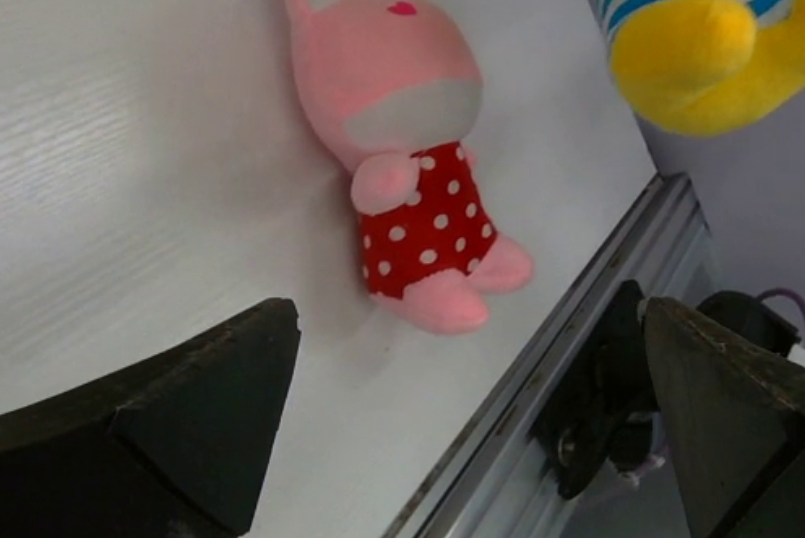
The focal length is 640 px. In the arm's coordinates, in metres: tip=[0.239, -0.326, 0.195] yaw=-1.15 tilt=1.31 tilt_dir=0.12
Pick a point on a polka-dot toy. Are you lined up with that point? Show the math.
Polka-dot toy: pixel (395, 132)
Where the gripper would land if lowered straight down: (156, 362)
Error right in the picture ~ 0.070 m
Error up in the picture ~ 0.110 m
Picture right, in the arm's axes = (cos(yaw), sin(yaw)) = (cos(-1.15), sin(-1.15)) = (0.408, -0.913)
Picture up, in the arm's axes = (-sin(yaw), cos(yaw)) = (0.913, 0.408)
Move = error right * picture right + error up * picture up = 0.070 * (0.408, -0.913) + 0.110 * (0.913, 0.408) = (0.129, -0.019) m
New position = tip + move = (0.239, -0.326) + (0.129, -0.019) = (0.368, -0.345) m
Length of the move = sqrt(0.129**2 + (-0.019)**2) = 0.130 m
Lined up (within 0.02 m)? 0.130 >= 0.02, so no
